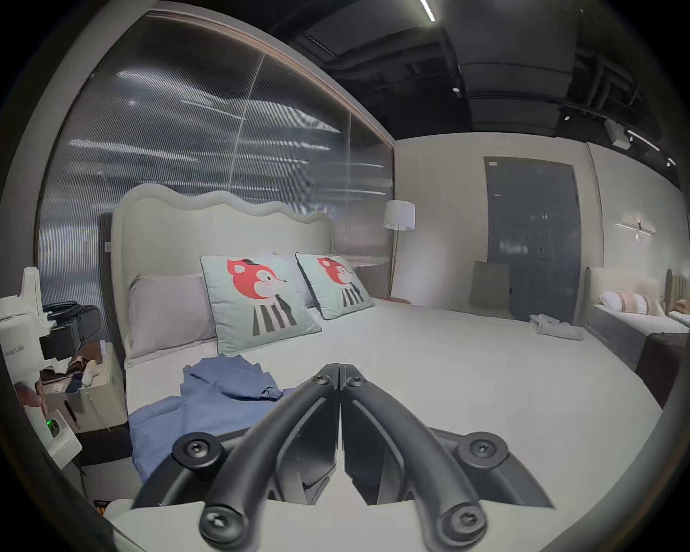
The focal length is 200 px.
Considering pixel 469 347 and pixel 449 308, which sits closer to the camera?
pixel 469 347

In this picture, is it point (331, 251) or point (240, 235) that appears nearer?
point (240, 235)

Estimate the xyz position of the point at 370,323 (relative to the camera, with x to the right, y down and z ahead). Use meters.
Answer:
(0.123, 0.222, 0.958)

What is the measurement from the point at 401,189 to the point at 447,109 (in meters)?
1.650

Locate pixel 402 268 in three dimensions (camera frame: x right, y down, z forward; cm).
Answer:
(84.1, -12.0, 290.1)

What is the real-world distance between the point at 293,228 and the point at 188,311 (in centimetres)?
93.4

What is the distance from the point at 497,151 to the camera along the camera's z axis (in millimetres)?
1968

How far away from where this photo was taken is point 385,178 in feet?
8.835

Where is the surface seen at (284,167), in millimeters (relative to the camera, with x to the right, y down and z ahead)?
(-440, -801, 1319)

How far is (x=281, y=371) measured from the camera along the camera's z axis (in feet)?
1.674

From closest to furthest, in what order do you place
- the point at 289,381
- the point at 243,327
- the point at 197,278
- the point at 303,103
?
the point at 289,381, the point at 243,327, the point at 197,278, the point at 303,103

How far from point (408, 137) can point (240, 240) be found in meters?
3.096

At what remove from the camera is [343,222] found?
6.478 ft

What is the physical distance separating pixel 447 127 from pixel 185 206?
11.246ft

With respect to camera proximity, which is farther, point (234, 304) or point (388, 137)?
point (388, 137)

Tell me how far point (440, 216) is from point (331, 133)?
179.9cm

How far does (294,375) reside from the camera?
0.499 metres

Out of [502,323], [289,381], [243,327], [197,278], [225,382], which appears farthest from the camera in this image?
[502,323]

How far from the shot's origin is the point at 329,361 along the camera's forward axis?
1.937 ft

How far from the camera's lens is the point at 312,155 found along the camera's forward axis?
5.051 ft

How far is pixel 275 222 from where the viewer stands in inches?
49.47

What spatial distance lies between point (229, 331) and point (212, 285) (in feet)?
0.628

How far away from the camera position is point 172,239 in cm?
73.8
